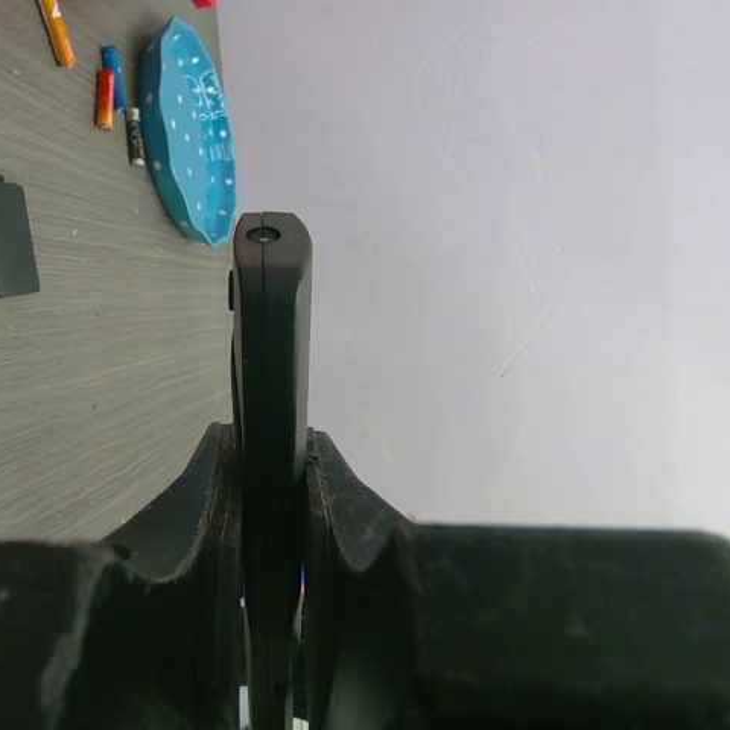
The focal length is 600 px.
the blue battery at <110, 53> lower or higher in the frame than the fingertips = higher
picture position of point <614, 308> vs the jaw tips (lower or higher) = higher
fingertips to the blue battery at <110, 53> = 376 mm
